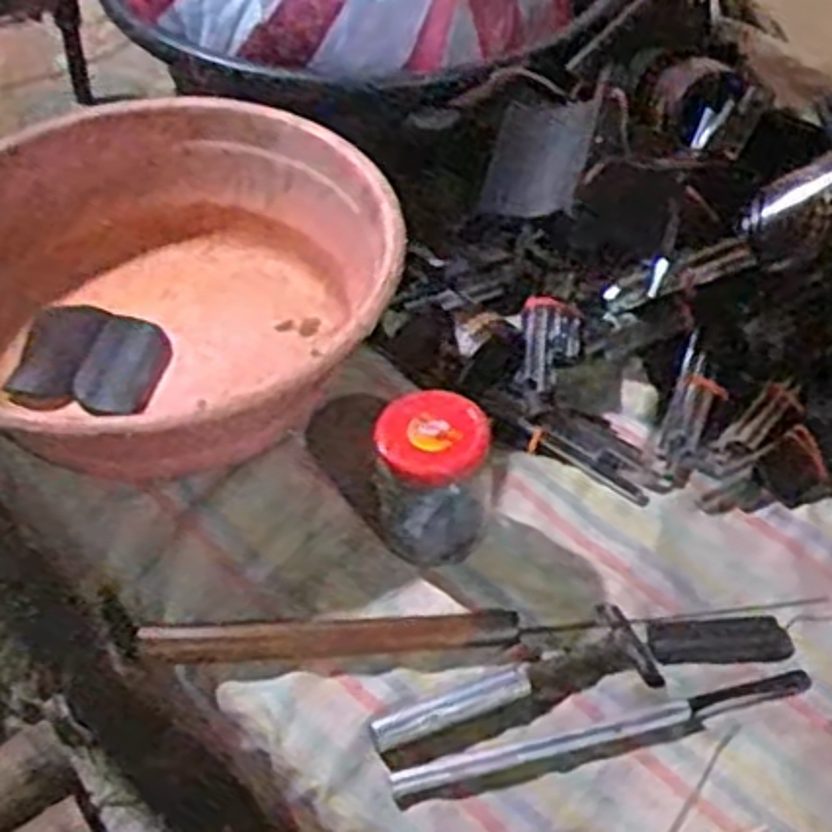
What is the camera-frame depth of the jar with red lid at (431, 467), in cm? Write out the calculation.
Edge pixels: (431, 390), (431, 566)
Physical size across the view ~ 10.6 cm
Size in pixels = 566 - 390 = 176 px
Focal length ~ 1170 px
Distance from the camera = focal length * physical size / size in pixels = 1170 * 10.6 / 176 = 70.5 cm
